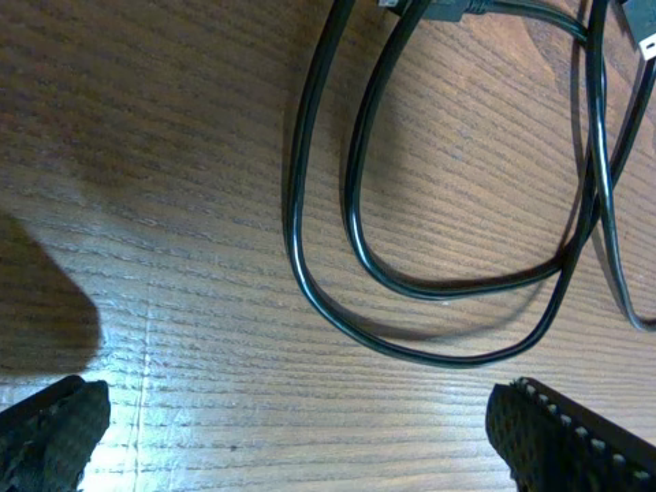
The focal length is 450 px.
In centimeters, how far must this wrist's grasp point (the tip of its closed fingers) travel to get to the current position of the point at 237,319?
3.4

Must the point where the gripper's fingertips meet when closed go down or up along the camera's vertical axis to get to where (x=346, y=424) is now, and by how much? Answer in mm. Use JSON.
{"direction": "down", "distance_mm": 29}

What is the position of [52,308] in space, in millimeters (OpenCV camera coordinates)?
(-61, 14, 94)

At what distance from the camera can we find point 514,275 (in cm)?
18.2

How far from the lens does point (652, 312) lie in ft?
0.873

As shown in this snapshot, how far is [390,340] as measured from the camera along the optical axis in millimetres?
155

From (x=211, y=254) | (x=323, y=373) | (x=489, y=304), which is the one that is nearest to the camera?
(x=211, y=254)

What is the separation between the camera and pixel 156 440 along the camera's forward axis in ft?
0.385

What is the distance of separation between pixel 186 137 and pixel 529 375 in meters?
0.190

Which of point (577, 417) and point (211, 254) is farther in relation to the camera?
point (211, 254)

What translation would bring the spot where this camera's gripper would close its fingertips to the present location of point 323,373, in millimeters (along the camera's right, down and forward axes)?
(5, 7, 48)

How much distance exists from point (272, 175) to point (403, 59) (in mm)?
50

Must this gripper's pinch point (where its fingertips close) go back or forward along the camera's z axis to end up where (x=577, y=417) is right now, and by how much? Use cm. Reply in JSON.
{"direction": "back", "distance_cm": 1.7}

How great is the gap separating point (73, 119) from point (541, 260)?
177 mm

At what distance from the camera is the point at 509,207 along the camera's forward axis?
0.549 feet

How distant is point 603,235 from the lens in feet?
0.689

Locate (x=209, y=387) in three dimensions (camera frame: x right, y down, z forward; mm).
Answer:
(-33, 39, 122)

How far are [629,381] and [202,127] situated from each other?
11.72 inches

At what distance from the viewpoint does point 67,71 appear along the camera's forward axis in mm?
83

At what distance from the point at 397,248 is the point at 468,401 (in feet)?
0.292

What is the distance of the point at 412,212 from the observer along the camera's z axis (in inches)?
5.60

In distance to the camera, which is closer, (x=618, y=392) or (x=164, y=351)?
(x=164, y=351)

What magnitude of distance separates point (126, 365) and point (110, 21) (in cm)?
7.8

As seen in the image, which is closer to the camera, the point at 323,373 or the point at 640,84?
the point at 323,373

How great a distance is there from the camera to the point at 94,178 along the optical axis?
0.299 ft

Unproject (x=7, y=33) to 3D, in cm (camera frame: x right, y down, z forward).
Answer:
(-5.8, -3.9, 7.7)

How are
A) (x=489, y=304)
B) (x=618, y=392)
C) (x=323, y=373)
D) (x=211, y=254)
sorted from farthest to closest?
(x=618, y=392)
(x=489, y=304)
(x=323, y=373)
(x=211, y=254)
